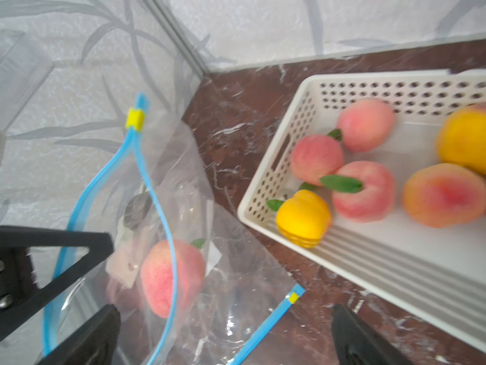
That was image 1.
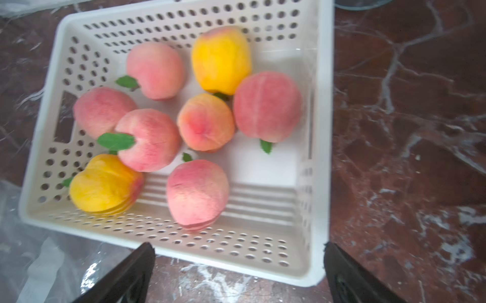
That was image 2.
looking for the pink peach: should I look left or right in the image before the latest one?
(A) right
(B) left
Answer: A
